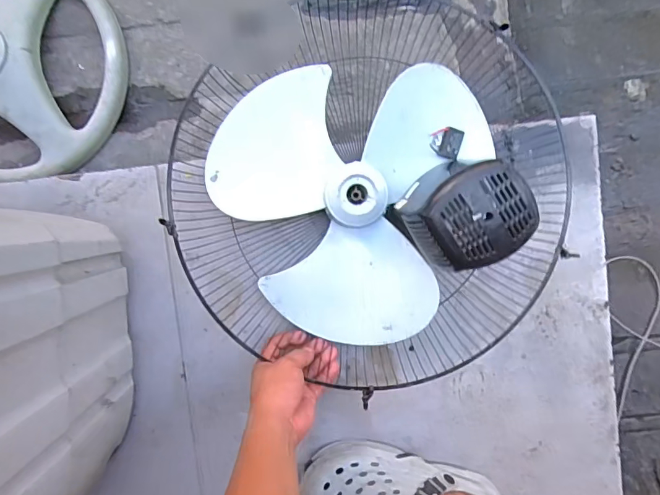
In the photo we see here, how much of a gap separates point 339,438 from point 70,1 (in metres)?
0.86

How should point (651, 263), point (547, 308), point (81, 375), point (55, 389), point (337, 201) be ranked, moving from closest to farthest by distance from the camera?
point (55, 389), point (81, 375), point (337, 201), point (547, 308), point (651, 263)

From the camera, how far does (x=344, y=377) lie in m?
0.56

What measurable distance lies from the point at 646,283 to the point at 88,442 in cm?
99.4

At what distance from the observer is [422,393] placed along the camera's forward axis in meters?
0.61

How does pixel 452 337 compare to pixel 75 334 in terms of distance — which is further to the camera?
pixel 452 337

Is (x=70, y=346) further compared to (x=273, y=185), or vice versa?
(x=273, y=185)

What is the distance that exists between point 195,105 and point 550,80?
790mm

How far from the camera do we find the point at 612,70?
102.7 cm

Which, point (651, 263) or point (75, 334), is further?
point (651, 263)

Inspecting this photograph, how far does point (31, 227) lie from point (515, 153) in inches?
22.87

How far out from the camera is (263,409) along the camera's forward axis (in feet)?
1.49

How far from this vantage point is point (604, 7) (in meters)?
1.04

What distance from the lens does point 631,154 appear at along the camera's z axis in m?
0.98

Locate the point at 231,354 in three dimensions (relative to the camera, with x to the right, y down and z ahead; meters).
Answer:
(-0.139, 0.150, 0.607)

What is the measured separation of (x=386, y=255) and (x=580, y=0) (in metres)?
0.90

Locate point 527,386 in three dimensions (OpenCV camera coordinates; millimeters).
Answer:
(281, 198, 636)

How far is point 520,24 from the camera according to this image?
1.02 metres

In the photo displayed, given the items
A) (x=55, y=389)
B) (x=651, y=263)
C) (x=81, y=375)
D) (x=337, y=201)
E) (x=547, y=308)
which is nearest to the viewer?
(x=55, y=389)

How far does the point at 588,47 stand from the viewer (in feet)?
3.38

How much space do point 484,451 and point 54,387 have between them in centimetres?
56.4

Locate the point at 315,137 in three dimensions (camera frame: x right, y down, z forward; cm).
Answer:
(-2.1, -14.6, 58.2)

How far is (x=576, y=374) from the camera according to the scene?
0.64 metres
